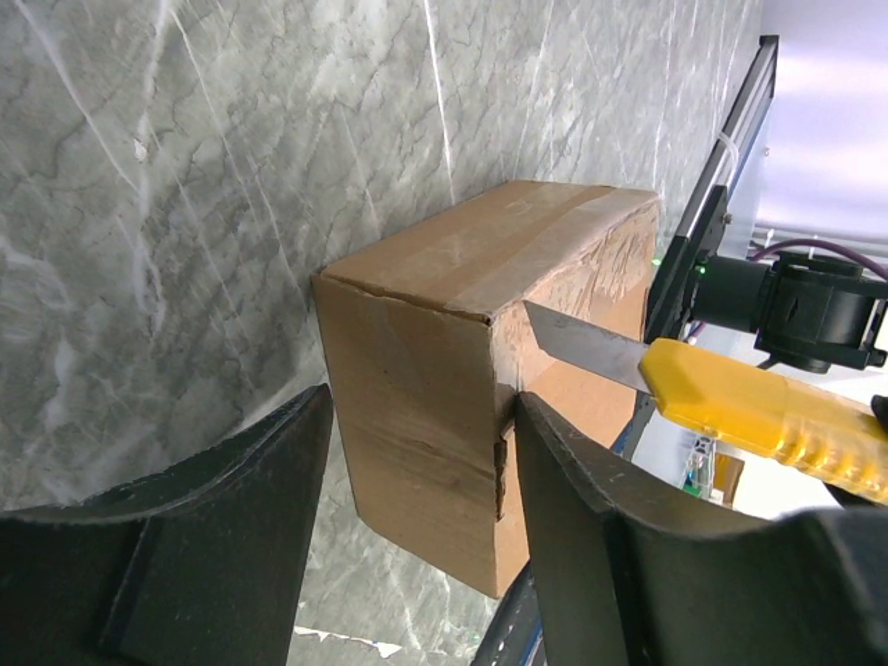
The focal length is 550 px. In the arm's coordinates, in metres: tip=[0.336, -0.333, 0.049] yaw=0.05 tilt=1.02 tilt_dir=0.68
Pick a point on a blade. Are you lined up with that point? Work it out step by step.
Blade: at (584, 346)
Spot straight below the gripper: (420, 401)
Offset right in the picture ≈ 0.009 m
Offset up in the picture ≈ 0.024 m
Picture right, in the arm's axes = (cos(yaw), sin(yaw)) = (cos(0.05), sin(0.05)) = (0.999, 0.050)
Picture up, in the arm's axes = (-sin(yaw), cos(yaw)) = (-0.050, 0.999)
Move = offset right × picture right + offset up × picture up = 0.009 × (0.999, 0.050) + 0.024 × (-0.050, 0.999) = (0.008, 0.024) m
Goal = tip + move = (0.336, -0.333) + (0.008, 0.024) = (0.344, -0.309) m
Distance to move = √(0.008² + 0.024²) = 0.025 m
Lined up (within 0.02 m)? 0.025 ≥ 0.02, so no
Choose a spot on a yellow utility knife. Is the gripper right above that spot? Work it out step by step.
Yellow utility knife: at (774, 416)
Spot straight below the gripper: (420, 401)
Offset right in the picture ≈ 0.011 m
Offset up in the picture ≈ 0.018 m, ignoring height (the point only appears below the landing spot because of the viewpoint)
Picture right, in the arm's axes = (cos(yaw), sin(yaw)) = (cos(0.05), sin(0.05)) = (0.999, 0.050)
Picture up, in the arm's axes = (-sin(yaw), cos(yaw)) = (-0.050, 0.999)
Move = offset right × picture right + offset up × picture up = 0.011 × (0.999, 0.050) + 0.018 × (-0.050, 0.999) = (0.010, 0.019) m
Goal = tip + move = (0.336, -0.333) + (0.010, 0.019) = (0.346, -0.314) m
Distance to move = √(0.010² + 0.019²) = 0.021 m
Lined up (within 0.02 m)? 0.021 ≥ 0.02, so no
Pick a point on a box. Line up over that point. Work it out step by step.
Box: at (430, 346)
Spot straight below the gripper: (420, 401)
Offset right in the picture ≈ -0.005 m
Offset up in the picture ≈ 0.020 m
Picture right, in the arm's axes = (cos(yaw), sin(yaw)) = (cos(0.05), sin(0.05)) = (0.999, 0.050)
Picture up, in the arm's axes = (-sin(yaw), cos(yaw)) = (-0.050, 0.999)
Move = offset right × picture right + offset up × picture up = -0.005 × (0.999, 0.050) + 0.020 × (-0.050, 0.999) = (-0.006, 0.020) m
Goal = tip + move = (0.336, -0.333) + (-0.006, 0.020) = (0.330, -0.313) m
Distance to move = √((-0.006)² + 0.020²) = 0.021 m
Lined up before the move (within 0.02 m)? 0.021 ≥ 0.02, so no
